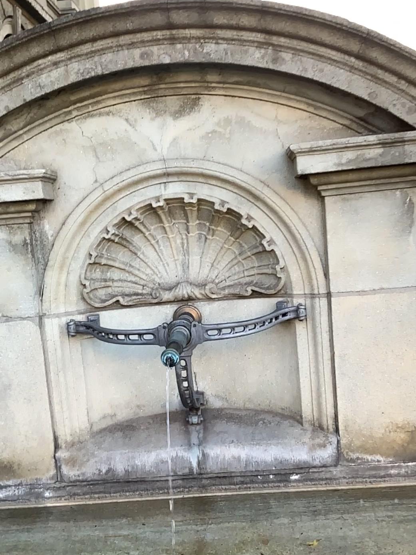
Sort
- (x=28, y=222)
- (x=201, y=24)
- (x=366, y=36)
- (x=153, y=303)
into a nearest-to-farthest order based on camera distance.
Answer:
1. (x=201, y=24)
2. (x=366, y=36)
3. (x=28, y=222)
4. (x=153, y=303)

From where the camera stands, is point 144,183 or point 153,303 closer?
point 144,183

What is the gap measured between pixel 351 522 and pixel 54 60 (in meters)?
1.61

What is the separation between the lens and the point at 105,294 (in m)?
2.10

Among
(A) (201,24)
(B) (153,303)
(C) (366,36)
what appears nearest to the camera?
(A) (201,24)

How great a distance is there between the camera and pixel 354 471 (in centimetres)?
201

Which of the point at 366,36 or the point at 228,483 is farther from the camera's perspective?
the point at 228,483

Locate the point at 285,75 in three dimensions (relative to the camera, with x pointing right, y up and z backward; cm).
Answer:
(22, 58, -186)

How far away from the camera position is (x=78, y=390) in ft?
6.82

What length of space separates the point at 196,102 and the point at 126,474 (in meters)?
1.20

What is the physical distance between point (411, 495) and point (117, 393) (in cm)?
100

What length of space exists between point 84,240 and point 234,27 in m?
0.77

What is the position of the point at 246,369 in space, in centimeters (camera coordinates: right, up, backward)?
(13, -31, -211)

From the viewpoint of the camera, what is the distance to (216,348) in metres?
2.13

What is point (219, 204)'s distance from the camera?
200cm

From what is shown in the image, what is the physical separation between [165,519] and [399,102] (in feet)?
4.83

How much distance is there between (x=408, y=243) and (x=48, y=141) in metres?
1.13

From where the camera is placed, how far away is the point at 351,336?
1.97m

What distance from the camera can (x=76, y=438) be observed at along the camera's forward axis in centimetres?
209

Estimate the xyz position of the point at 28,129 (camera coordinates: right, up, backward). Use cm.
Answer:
(-54, 45, -194)

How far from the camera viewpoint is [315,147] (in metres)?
1.88

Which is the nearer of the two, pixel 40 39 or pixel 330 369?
pixel 40 39

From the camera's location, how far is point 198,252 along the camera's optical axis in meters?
2.10
